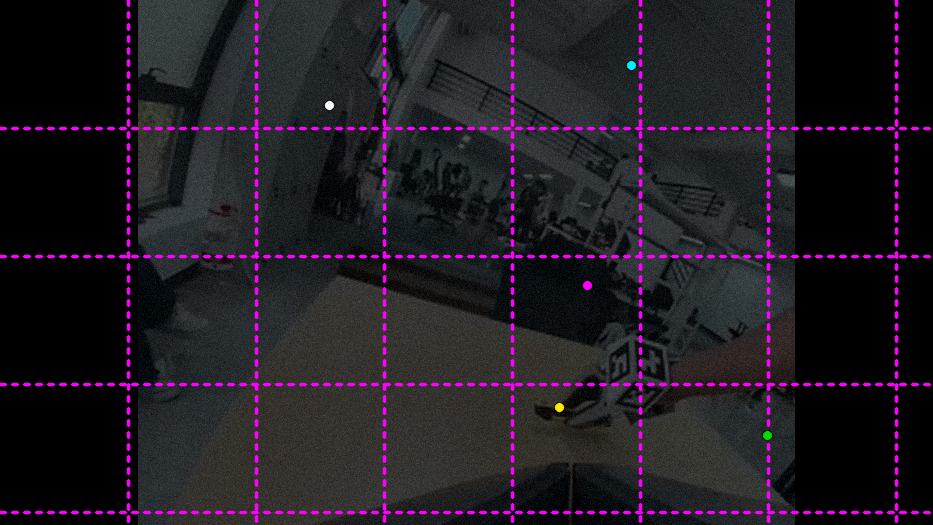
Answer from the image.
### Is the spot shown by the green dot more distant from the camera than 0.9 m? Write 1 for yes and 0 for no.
1

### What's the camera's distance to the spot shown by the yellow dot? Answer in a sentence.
The spot shown by the yellow dot sits 0.44 m from the camera.

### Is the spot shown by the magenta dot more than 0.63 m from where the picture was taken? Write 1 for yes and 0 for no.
1

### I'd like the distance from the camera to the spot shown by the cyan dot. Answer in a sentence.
As far as I can tell, the spot shown by the cyan dot is 2.51 m from the camera.

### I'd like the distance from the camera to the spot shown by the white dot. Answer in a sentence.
From the lens, the spot shown by the white dot is about 2.23 m away.

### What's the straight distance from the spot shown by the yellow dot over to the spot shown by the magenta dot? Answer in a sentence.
The spot shown by the yellow dot and the spot shown by the magenta dot are 0.88 m apart.

